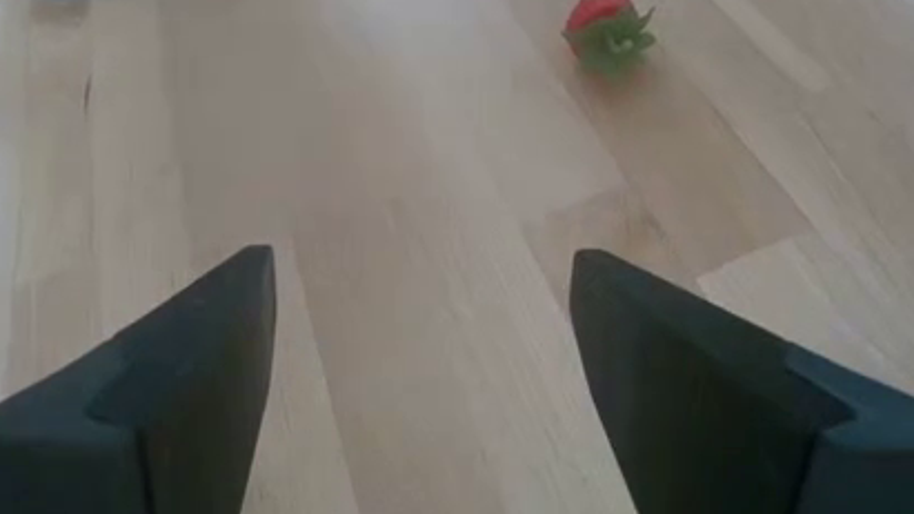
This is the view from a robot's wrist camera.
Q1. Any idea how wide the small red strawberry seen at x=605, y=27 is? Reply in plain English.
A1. 3.6 centimeters or so.

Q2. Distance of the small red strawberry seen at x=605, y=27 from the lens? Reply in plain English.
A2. 31.8 centimeters or so.

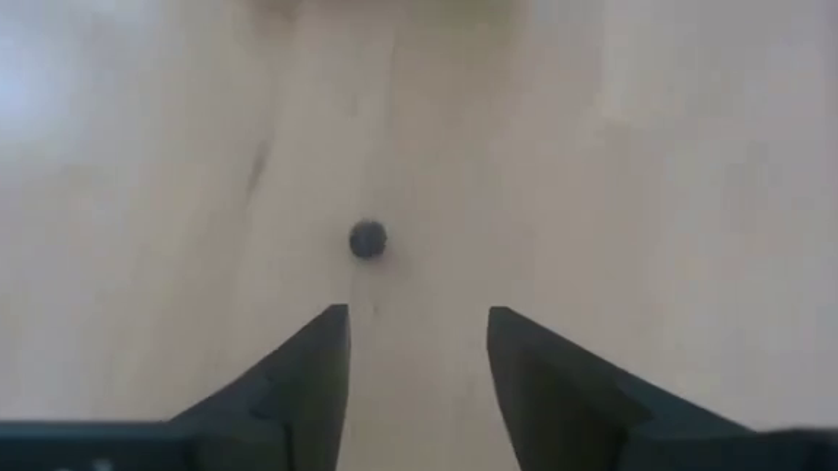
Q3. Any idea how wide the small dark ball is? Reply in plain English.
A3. 1.5 centimeters or so.

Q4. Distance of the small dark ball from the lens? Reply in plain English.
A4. 19.6 centimeters or so.

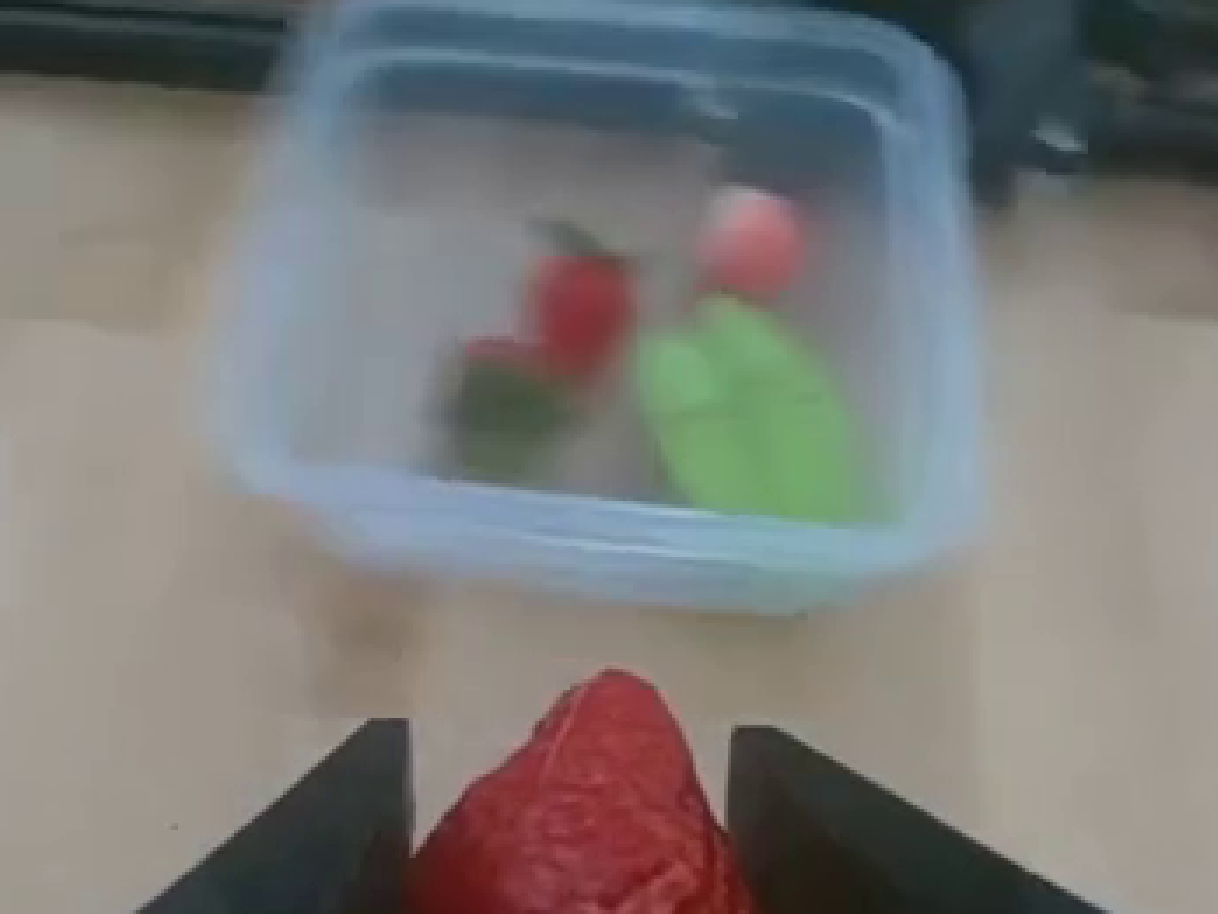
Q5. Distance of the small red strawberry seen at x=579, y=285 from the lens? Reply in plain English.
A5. 32.0 centimeters or so.

